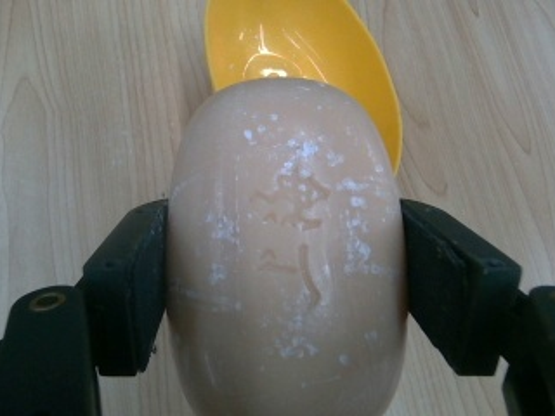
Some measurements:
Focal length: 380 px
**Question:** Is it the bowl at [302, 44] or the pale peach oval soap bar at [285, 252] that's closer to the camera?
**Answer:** The pale peach oval soap bar is closest.

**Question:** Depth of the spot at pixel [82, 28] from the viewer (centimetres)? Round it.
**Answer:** It's about 21 cm away.

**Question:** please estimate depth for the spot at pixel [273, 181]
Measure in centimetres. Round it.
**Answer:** About 8 cm from the camera.

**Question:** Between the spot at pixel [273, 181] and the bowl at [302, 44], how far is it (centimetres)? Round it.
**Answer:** roughly 13 cm

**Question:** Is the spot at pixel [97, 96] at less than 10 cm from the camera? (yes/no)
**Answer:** No

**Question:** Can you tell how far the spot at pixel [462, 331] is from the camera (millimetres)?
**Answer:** Approximately 74 mm.

